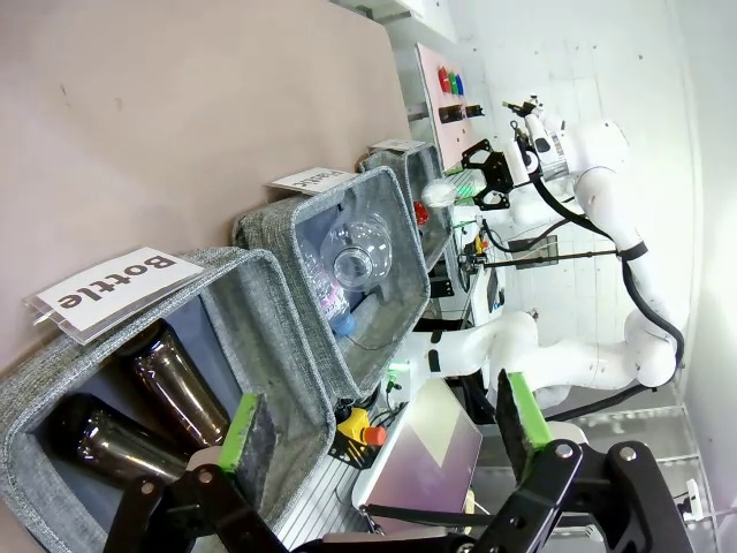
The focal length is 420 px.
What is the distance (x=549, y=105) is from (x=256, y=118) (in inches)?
123.90

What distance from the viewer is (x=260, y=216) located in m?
0.409

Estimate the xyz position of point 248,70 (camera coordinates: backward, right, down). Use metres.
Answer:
(-0.454, -0.148, -0.260)

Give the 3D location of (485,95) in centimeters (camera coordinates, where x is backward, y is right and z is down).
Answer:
(-309.3, 95.4, -153.4)

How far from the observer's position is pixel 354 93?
0.729m

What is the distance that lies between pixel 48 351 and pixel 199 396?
0.436ft

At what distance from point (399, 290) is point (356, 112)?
0.340 meters

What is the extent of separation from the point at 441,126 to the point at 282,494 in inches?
69.51

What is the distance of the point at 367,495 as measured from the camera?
2.737ft

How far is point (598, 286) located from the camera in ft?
10.701

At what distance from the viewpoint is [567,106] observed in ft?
9.348

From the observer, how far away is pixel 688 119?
2.403 m

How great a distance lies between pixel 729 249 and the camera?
227.2cm

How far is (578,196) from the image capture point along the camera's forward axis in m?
0.689

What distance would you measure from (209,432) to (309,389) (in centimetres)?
12.4

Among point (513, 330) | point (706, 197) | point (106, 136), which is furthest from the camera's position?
point (706, 197)

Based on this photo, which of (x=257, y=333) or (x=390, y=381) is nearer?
(x=257, y=333)

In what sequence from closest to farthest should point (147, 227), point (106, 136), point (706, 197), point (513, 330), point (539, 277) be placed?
point (106, 136)
point (147, 227)
point (513, 330)
point (706, 197)
point (539, 277)

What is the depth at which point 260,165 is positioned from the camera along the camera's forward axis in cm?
47.5

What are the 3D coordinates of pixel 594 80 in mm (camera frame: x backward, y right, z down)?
(-2676, 1776, -1592)

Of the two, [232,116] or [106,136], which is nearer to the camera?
[106,136]

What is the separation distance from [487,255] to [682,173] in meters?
1.921
